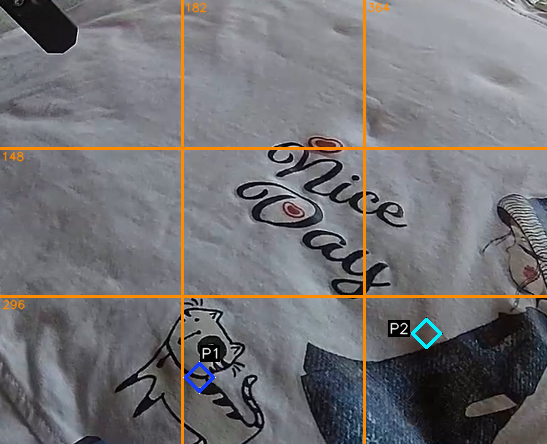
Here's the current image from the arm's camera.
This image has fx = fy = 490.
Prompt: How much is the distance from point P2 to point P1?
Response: 7 cm

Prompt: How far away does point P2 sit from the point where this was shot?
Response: 16 cm

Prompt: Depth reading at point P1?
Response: 15 cm

